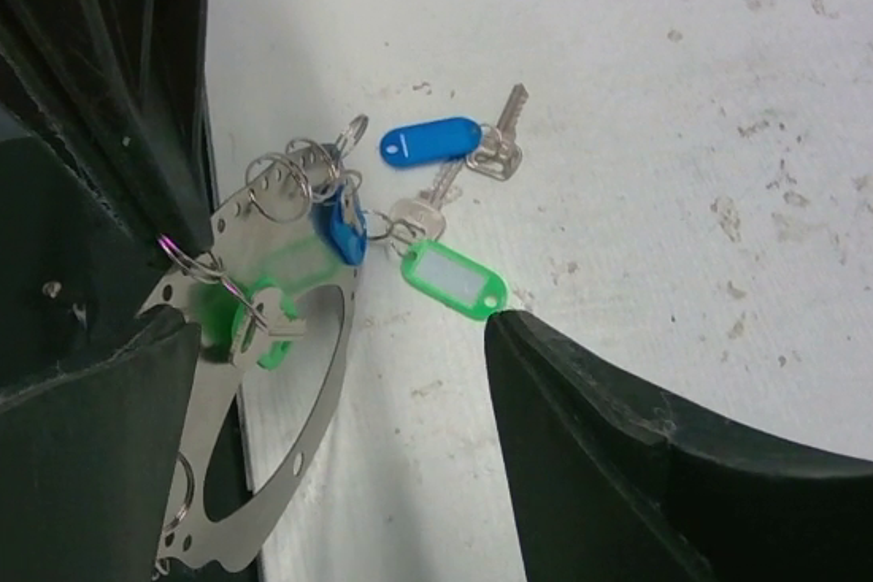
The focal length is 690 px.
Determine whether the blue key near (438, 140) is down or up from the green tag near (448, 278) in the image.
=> up
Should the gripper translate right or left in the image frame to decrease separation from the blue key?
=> right
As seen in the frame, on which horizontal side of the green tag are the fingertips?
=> left
